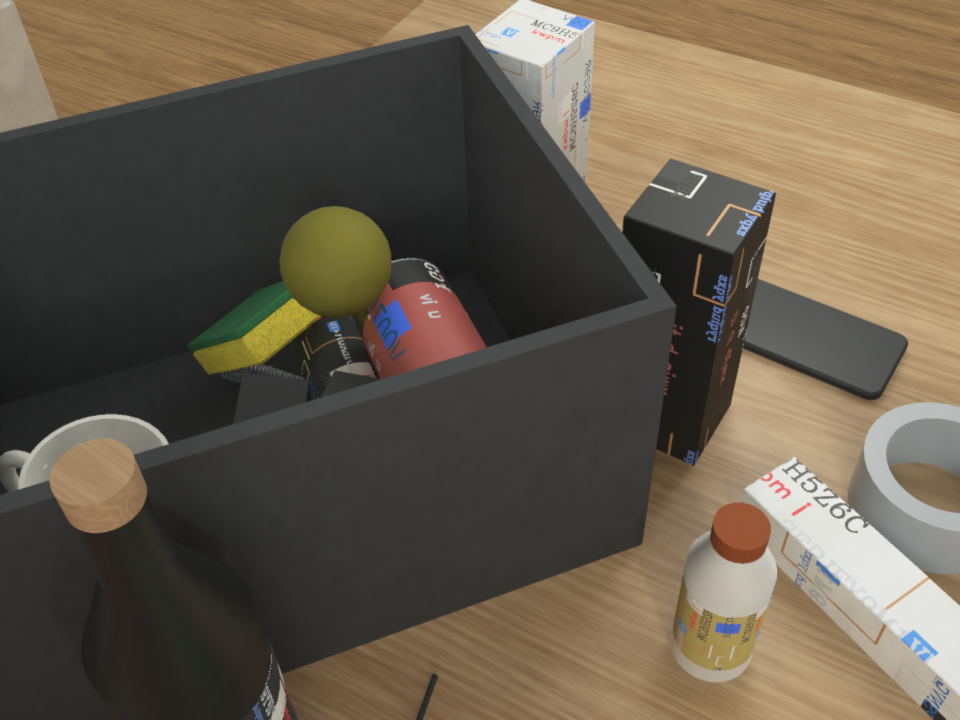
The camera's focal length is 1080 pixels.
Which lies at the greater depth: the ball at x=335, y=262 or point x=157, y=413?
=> point x=157, y=413
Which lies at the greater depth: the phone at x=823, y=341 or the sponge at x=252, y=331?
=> the phone
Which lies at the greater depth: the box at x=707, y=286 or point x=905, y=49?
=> point x=905, y=49
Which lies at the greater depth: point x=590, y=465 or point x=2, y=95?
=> point x=2, y=95
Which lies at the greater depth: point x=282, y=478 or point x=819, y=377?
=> point x=819, y=377
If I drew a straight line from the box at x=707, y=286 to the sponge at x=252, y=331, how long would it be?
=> around 0.281 m
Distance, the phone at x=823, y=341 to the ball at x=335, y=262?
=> around 0.401 m
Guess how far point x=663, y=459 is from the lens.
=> around 0.758 m
